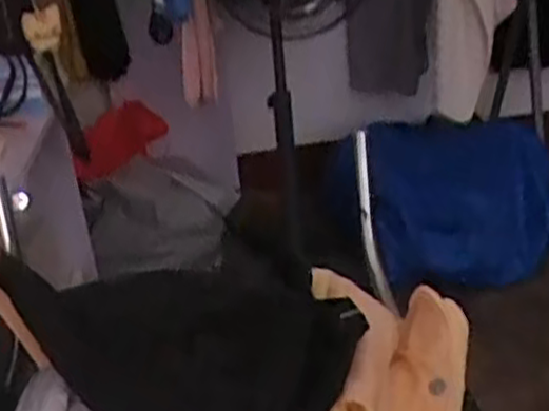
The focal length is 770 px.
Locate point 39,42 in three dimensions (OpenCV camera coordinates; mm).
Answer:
(-450, -311, 1485)

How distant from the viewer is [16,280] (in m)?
0.852

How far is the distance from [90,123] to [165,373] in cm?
182.4

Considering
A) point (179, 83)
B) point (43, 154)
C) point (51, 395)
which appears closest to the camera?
point (51, 395)

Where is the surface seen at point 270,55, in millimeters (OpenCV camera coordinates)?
(-11, -369, 1920)

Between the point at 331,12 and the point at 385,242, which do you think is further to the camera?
the point at 331,12

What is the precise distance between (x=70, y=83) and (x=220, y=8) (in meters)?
0.681

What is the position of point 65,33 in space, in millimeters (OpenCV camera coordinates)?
(-597, -491, 2218)

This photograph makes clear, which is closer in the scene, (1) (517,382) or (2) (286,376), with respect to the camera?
(2) (286,376)

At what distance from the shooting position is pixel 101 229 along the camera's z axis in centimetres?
202.2

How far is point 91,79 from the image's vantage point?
2.309 metres

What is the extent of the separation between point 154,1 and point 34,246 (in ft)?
2.417

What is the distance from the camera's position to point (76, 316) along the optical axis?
2.639 ft

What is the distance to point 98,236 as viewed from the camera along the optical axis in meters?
2.034

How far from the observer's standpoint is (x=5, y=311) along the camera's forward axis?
0.842 meters

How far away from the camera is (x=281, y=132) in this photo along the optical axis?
2.309 metres

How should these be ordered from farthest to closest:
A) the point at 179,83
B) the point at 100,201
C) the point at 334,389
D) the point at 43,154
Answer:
the point at 179,83 > the point at 100,201 > the point at 43,154 > the point at 334,389

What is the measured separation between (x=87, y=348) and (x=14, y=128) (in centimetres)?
80.9

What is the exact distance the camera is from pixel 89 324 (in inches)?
31.25

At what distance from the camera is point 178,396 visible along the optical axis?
726 millimetres

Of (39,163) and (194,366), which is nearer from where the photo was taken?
(194,366)

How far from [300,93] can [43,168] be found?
2.698ft

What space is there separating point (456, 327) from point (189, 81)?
1465 millimetres
